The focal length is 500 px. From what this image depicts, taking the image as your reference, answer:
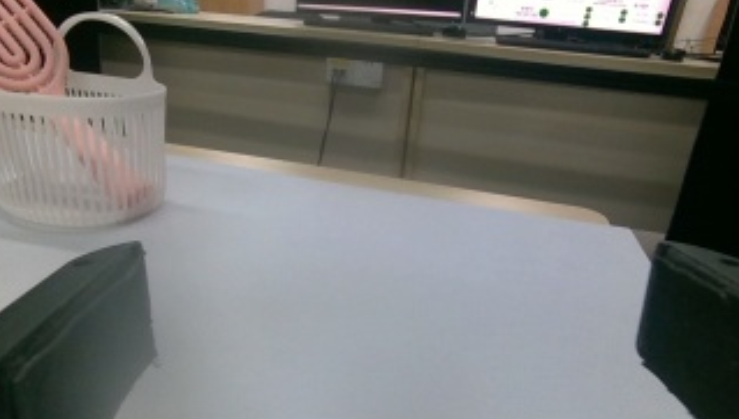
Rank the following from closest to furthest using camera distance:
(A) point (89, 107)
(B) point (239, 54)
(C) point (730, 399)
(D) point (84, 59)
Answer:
(C) point (730, 399) → (A) point (89, 107) → (D) point (84, 59) → (B) point (239, 54)

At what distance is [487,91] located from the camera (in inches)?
57.58

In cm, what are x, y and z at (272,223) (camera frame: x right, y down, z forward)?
(-7.6, 1.1, 38.9)

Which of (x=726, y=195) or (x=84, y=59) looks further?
(x=84, y=59)

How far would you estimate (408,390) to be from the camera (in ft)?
0.762

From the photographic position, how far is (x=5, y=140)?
324 mm

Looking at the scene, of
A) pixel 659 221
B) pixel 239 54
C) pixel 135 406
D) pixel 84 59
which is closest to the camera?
pixel 135 406

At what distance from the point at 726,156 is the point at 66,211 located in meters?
1.110

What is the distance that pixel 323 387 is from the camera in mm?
228

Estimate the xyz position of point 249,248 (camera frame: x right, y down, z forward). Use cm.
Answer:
(-8.4, 2.8, 34.6)

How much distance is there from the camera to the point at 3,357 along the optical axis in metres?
0.050

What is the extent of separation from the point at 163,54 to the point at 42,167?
4.912 ft

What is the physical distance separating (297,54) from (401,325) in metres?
1.388

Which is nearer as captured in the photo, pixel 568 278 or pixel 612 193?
pixel 568 278

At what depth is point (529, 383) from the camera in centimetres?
24.4

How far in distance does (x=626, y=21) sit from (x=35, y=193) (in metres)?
1.733

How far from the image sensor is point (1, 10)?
1.195 ft

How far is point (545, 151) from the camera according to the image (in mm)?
1473

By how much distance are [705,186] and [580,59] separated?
461 millimetres

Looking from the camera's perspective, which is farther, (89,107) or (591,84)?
(591,84)

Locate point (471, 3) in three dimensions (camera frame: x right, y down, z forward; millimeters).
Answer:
(338, -688, 1715)

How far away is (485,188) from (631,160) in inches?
15.74

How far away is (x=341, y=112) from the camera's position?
5.217 ft
